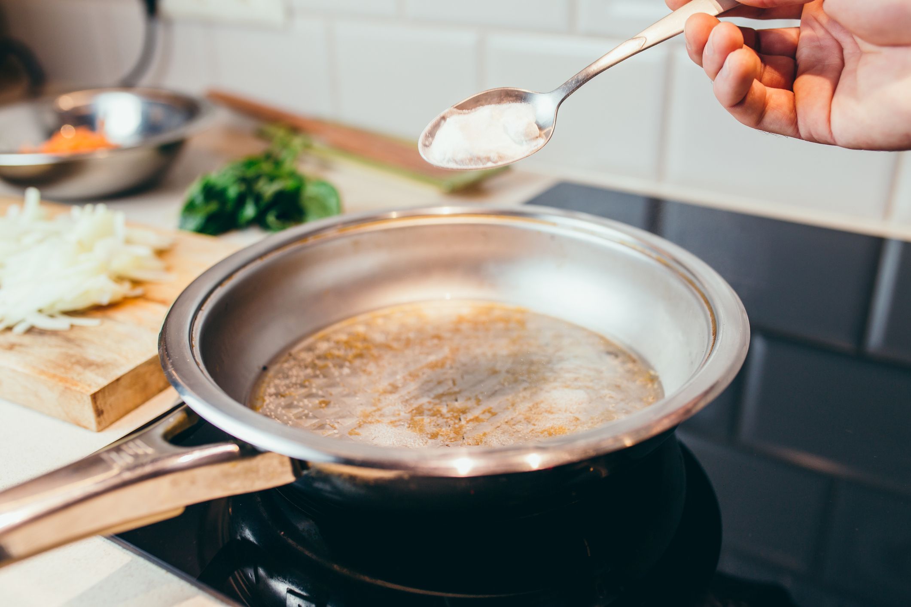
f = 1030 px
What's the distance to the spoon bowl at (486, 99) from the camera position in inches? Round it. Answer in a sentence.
The spoon bowl at (486, 99) appears at a camera distance of 19 inches.
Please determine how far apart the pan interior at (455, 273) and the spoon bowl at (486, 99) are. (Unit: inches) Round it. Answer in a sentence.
The estimated distance from the spoon bowl at (486, 99) to the pan interior at (455, 273) is 4 inches.
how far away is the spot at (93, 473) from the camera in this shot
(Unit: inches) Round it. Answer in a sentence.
The distance from the camera to the spot at (93, 473) is 14 inches.
